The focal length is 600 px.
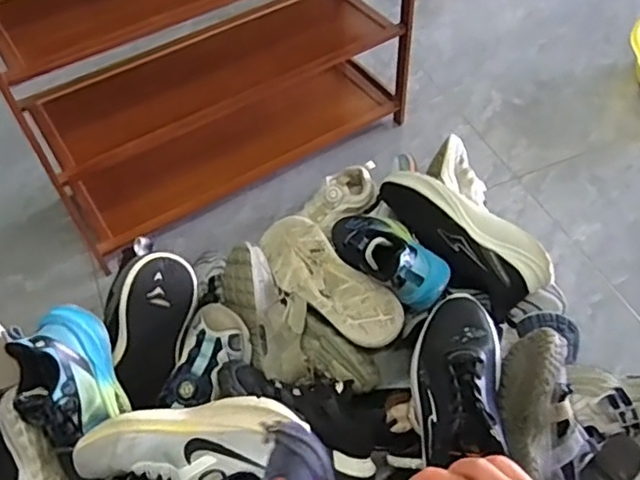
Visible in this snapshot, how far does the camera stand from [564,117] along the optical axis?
126.0 centimetres

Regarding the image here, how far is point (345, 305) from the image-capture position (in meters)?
0.887

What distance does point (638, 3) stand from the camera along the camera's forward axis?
58.12 inches

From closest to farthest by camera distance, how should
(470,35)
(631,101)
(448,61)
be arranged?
(631,101), (448,61), (470,35)

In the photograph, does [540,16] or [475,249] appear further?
[540,16]

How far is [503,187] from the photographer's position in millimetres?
1147

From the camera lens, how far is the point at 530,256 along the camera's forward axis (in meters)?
0.815

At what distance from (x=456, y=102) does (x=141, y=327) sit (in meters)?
0.802

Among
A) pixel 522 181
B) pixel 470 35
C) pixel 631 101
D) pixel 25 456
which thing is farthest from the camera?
pixel 470 35

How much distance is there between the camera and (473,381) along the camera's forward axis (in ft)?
2.391

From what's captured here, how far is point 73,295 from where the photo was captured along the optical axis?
1042 mm

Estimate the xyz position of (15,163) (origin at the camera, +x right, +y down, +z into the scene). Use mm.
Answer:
(-634, -159, 1263)

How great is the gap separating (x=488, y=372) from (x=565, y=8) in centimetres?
115.3

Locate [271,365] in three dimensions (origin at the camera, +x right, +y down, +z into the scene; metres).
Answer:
(-0.068, 0.176, 0.849)

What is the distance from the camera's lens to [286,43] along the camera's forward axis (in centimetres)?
120.2

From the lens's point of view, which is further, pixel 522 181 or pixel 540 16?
pixel 540 16

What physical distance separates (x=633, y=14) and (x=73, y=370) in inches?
56.57

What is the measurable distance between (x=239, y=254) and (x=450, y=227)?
1.005ft

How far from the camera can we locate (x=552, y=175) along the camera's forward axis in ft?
3.806

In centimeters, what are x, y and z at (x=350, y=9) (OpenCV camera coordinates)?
(5.7, -42.7, 111.8)

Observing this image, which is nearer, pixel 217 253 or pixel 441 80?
pixel 217 253

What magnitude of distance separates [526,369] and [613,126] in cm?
71.3

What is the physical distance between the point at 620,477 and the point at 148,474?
58.2cm
